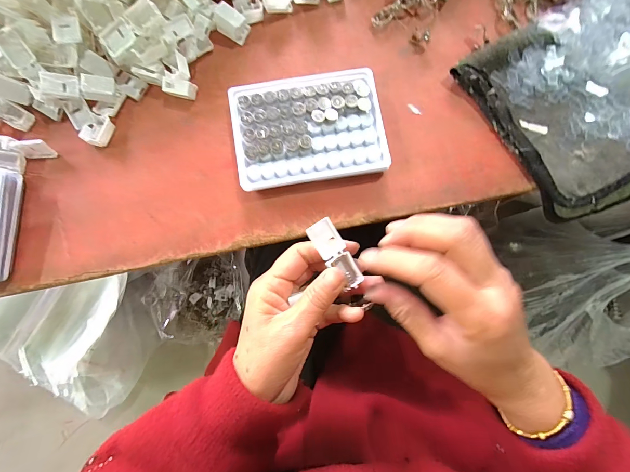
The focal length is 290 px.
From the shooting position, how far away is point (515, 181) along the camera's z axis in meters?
0.266

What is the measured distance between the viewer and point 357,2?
0.956 feet

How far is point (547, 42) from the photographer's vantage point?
0.888ft

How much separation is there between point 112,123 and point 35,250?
0.131 metres

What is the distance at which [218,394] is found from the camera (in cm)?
19.9

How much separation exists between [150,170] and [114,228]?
0.198 ft

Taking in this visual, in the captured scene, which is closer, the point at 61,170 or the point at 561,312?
the point at 61,170

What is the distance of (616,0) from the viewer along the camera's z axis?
26.9 cm

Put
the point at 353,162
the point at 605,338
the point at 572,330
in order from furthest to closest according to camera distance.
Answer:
the point at 572,330 → the point at 605,338 → the point at 353,162

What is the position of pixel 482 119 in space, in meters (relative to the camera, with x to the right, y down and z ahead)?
(0.156, -0.108, 0.274)

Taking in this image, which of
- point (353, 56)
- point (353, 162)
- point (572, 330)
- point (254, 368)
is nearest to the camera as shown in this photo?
point (254, 368)

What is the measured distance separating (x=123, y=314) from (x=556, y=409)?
705mm

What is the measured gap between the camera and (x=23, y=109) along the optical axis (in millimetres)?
264

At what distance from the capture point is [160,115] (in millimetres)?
276

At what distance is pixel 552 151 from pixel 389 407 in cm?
29.5

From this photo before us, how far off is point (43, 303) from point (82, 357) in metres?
0.135

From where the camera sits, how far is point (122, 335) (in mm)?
624

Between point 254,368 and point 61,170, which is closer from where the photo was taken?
point 254,368

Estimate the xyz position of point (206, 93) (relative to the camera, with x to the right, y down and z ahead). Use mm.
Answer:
(-103, -135, 278)

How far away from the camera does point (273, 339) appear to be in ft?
0.640

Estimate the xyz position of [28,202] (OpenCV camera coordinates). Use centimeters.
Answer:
(-25.7, -3.0, 26.3)

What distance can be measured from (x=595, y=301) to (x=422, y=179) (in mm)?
601
